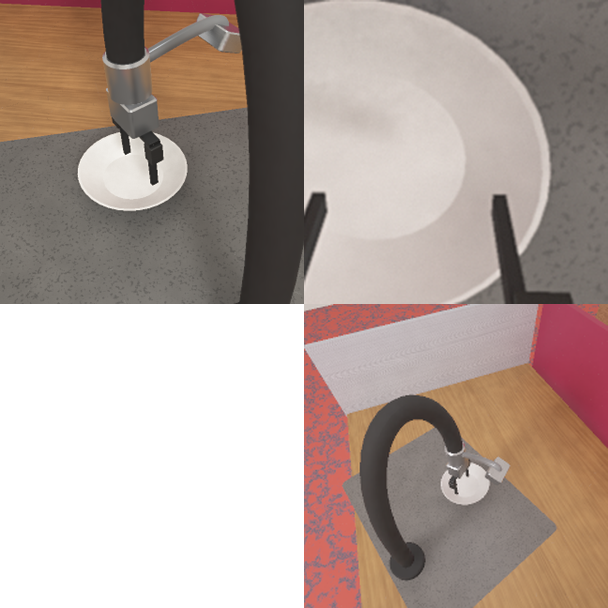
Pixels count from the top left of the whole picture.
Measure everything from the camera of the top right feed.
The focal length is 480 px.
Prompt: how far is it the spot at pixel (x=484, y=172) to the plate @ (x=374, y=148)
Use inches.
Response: 1.9 inches or so.

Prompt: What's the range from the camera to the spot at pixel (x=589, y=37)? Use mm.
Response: About 189 millimeters.

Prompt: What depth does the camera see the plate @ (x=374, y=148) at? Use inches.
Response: Around 8.0 inches.

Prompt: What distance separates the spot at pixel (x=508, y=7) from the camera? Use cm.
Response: That's 18.2 centimeters.

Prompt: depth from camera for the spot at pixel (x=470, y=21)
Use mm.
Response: It's about 184 millimeters away.

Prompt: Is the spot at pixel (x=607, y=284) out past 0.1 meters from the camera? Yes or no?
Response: yes

